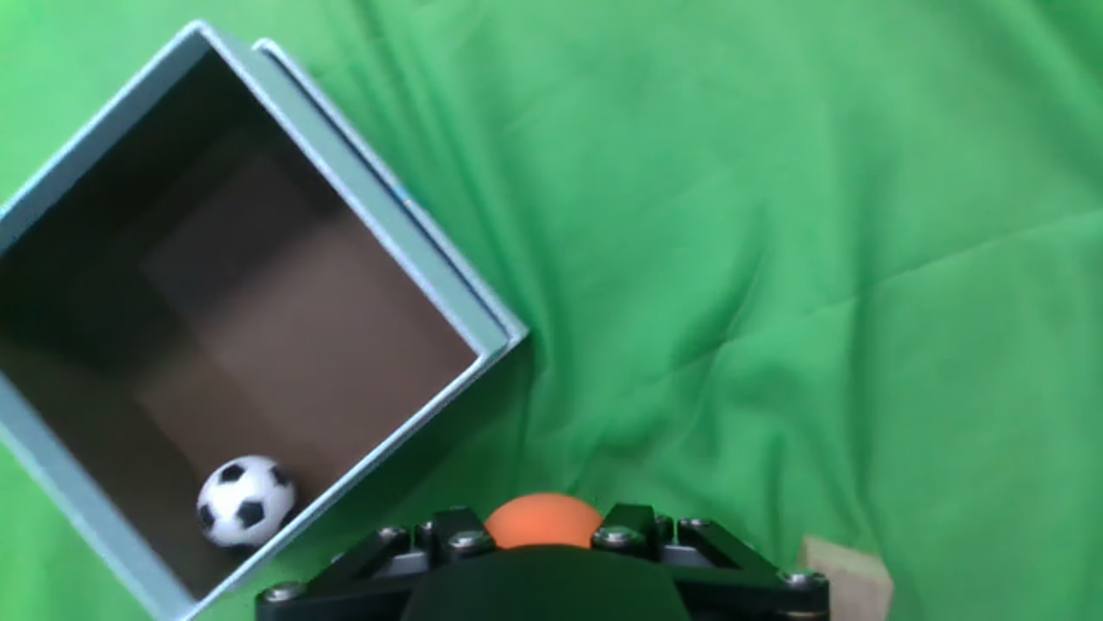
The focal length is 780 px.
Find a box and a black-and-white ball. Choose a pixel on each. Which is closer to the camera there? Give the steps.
Box: at (250, 313), depth ≈ 33.3 cm
Black-and-white ball: at (247, 497), depth ≈ 30.1 cm
Depths: 30.1 < 33.3
Closer to the camera: black-and-white ball
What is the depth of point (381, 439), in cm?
32.9
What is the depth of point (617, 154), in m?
0.32
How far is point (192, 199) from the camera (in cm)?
33.3
